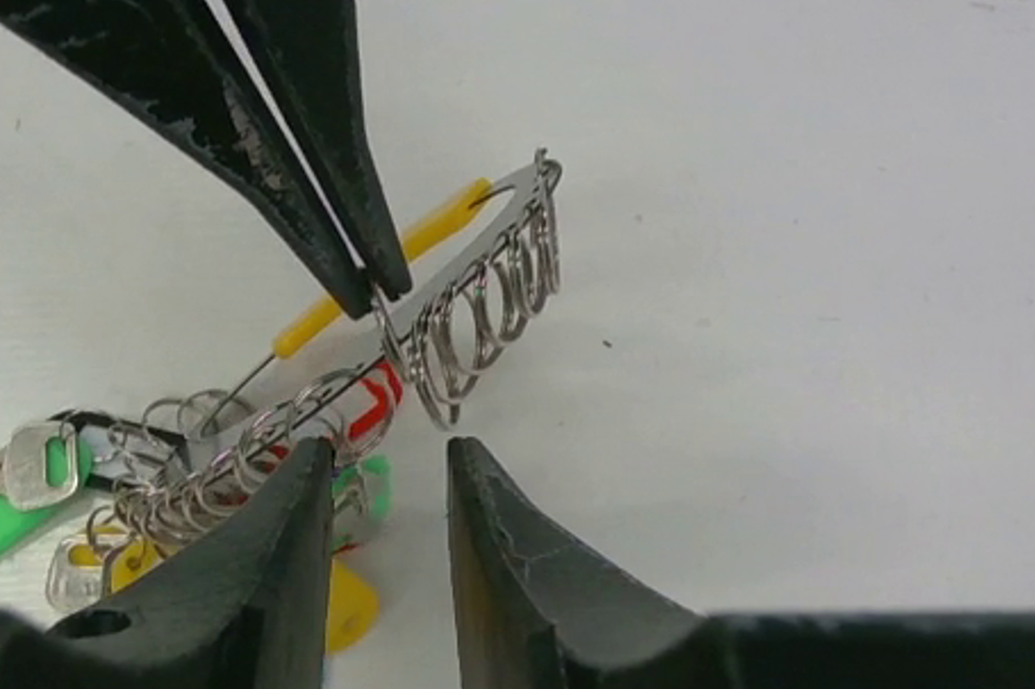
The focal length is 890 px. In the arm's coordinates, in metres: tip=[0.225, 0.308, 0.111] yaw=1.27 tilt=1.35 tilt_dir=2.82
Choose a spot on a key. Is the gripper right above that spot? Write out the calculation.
Key: pixel (17, 469)
Spot straight below the gripper: (350, 579)
Error right in the picture ≈ -0.092 m
Error up in the picture ≈ 0.028 m
Picture right, in the arm's axes = (cos(yaw), sin(yaw)) = (cos(1.27), sin(1.27)) = (0.296, 0.955)
Picture up, in the arm's axes = (-sin(yaw), cos(yaw)) = (-0.955, 0.296)
Move = error right × picture right + error up × picture up = -0.092 × (0.296, 0.955) + 0.028 × (-0.955, 0.296) = (-0.054, -0.080) m
New position = tip + move = (0.225, 0.308) + (-0.054, -0.080) = (0.171, 0.228) m
Length of the move = √((-0.054)² + (-0.080)²) = 0.097 m
Lined up (within 0.02 m)? 0.097 ≥ 0.02, so no
